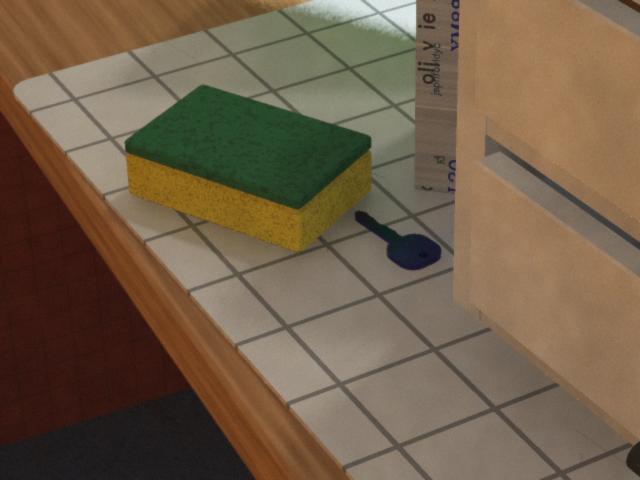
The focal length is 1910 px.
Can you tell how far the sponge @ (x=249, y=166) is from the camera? 76.7 centimetres
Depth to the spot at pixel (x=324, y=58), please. 89.6 centimetres
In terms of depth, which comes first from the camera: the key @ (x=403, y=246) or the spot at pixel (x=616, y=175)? the spot at pixel (x=616, y=175)
